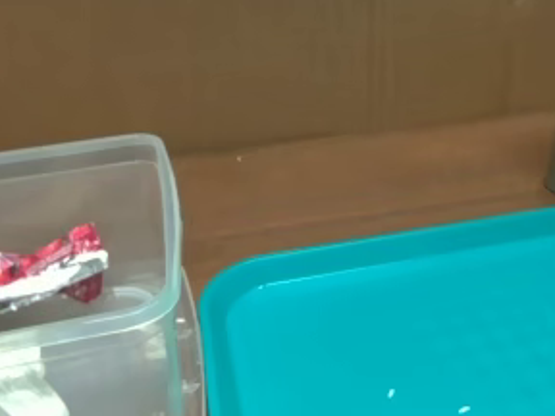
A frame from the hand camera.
For this image, is the surface at column 390, row 403 less than 420 mm away from the camera? Yes or no? Yes.
If you measured straight from the surface at column 143, row 12 to the surface at column 390, row 403 with a ruler, what would you get? (in millimeters) Reply in plain English. The distance is about 402 mm.
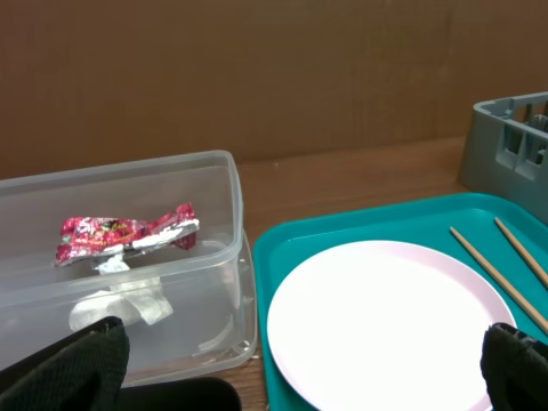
For this image, is the surface at column 239, row 55 less than 300 mm away from the camera? Yes or no? No.
If you measured straight from the surface at column 313, row 40 to the surface at column 341, row 223 with a ruler, what would you get? (in millimeters) Reply in plain English. The distance is about 287 mm.
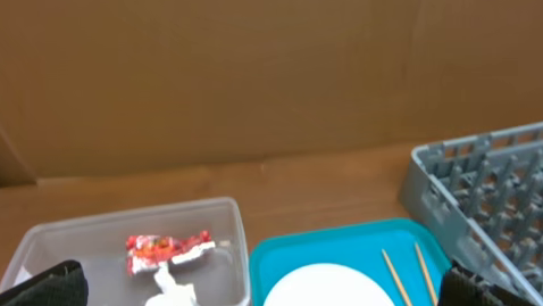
For this image, is the surface at column 343, row 98 less than 500 mm away from the camera? Yes or no? No.
If you measured straight from the surface at column 234, row 51 to the surface at column 189, row 58 with a ruler, what would you get? (in millimeters) Reply in plain English. The distance is about 81 mm.
